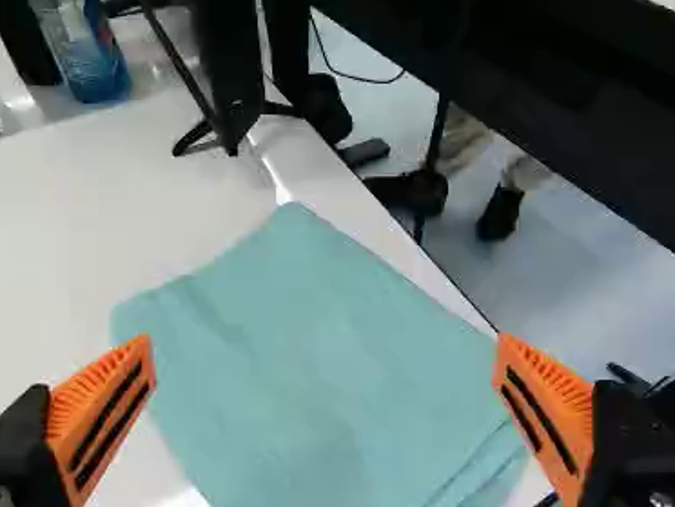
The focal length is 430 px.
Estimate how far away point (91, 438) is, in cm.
13.5
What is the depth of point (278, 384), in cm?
29.9
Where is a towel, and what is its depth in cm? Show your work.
Pixel: (327, 407)
Opposite edges: (194, 484), (461, 322)
Size in pixels = sqrt((461 - 194)^2 + (484 - 322)^2) = 312 px
Real size ≈ 21.2 cm
Distance from the camera = focal length * real size / size in pixels = 430 * 21.2 / 312 = 29.2 cm
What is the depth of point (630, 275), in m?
1.296
